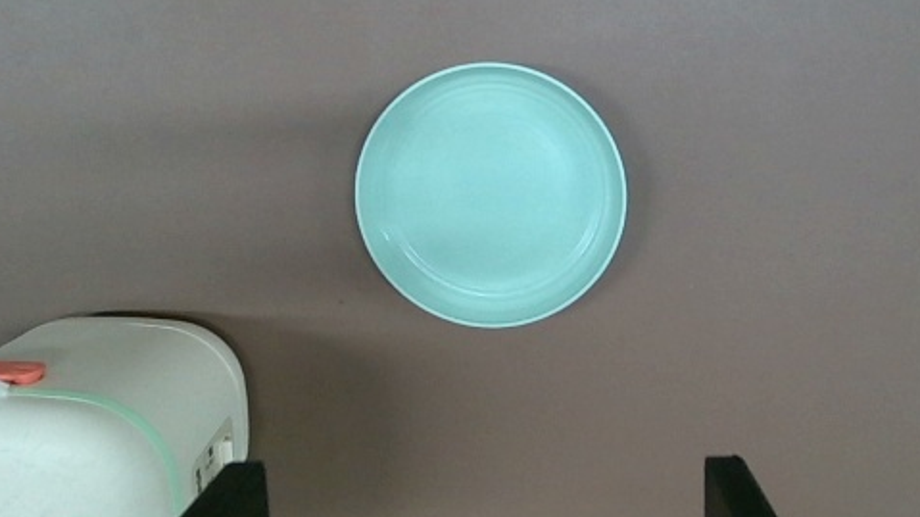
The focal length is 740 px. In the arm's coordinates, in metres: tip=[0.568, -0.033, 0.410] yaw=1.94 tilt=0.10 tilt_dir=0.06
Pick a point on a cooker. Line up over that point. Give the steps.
Cooker: at (73, 466)
Going straight down, the gripper lands at: (545, 147)
Gap right in the picture: about -0.270 m
Gap up in the picture: about -0.152 m
Picture right, in the arm's axes = (cos(yaw), sin(yaw)) = (cos(1.94), sin(1.94)) = (-0.361, 0.933)
Picture up, in the arm's axes = (-sin(yaw), cos(yaw)) = (-0.933, -0.361)
Move = gap right * picture right + gap up * picture up = -0.270 * (-0.361, 0.933) + (-0.152) * (-0.933, -0.361) = (0.239, -0.197) m
Goal = tip + move = (0.568, -0.033) + (0.239, -0.197) = (0.807, -0.230) m
Distance to move = sqrt(0.239^2 + (-0.197)^2) = 0.310 m
Lined up before moving (within 0.02 m)? 0.310 >= 0.02, so no
